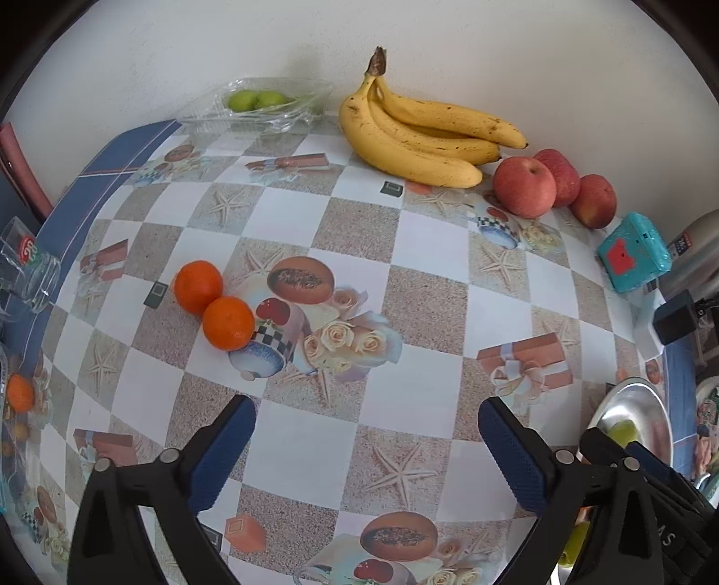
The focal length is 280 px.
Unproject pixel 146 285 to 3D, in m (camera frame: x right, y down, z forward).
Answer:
(-0.195, -0.028, 0.189)

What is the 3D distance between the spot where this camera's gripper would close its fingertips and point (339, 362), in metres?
0.055

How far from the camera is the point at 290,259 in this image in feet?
0.685

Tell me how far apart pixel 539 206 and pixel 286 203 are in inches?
9.90

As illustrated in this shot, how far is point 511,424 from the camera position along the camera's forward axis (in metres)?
0.083

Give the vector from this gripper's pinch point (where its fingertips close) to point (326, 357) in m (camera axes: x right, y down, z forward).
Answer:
(-0.025, -0.008, 0.053)

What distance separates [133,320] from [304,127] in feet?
0.990

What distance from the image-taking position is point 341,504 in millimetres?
145

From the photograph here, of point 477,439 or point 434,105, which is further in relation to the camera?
point 434,105

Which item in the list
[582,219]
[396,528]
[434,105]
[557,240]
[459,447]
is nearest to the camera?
[396,528]

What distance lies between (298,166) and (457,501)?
332 mm

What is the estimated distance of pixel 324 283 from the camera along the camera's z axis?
0.203 metres

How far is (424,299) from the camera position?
20.5 cm

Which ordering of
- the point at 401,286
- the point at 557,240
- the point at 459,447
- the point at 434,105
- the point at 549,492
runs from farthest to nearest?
the point at 557,240 → the point at 434,105 → the point at 401,286 → the point at 459,447 → the point at 549,492

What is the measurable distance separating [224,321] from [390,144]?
8.68 inches

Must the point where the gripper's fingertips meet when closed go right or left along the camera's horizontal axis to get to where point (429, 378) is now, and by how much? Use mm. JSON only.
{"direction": "right", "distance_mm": 45}

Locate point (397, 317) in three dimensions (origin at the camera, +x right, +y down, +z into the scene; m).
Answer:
(0.024, 0.000, 0.199)

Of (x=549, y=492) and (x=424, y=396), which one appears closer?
(x=549, y=492)

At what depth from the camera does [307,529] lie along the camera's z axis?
136 millimetres

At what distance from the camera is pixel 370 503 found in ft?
0.483

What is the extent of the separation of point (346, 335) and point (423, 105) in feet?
0.837

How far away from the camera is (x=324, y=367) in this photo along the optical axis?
180 millimetres

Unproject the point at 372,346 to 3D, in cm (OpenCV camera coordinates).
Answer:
(0.6, 2.0, 18.9)

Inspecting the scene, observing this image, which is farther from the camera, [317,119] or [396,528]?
[317,119]

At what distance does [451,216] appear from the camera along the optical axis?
240 millimetres

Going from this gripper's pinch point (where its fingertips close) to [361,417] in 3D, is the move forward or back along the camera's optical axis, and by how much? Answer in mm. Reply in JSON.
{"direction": "forward", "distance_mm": 39}

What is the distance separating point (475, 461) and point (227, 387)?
0.178 meters
